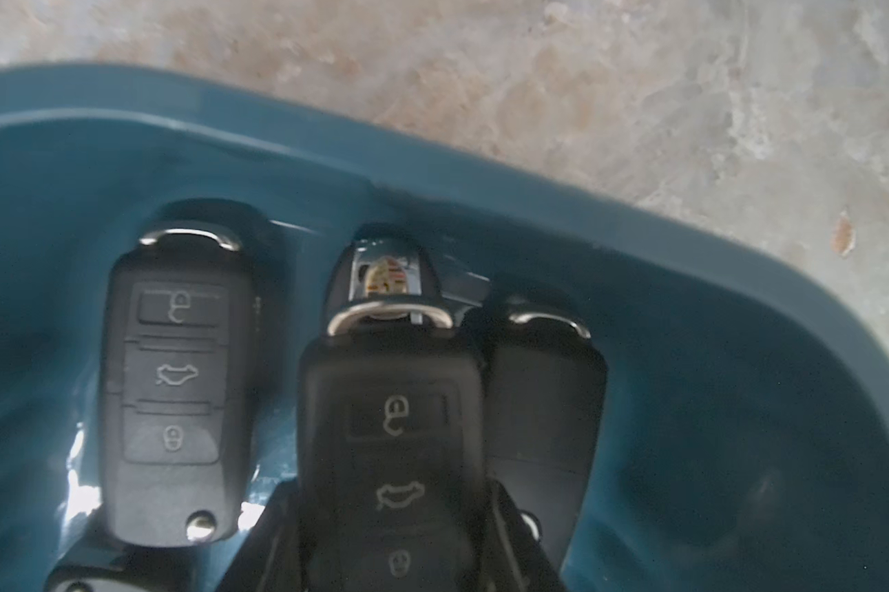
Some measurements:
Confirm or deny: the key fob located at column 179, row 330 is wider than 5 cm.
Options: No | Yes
No
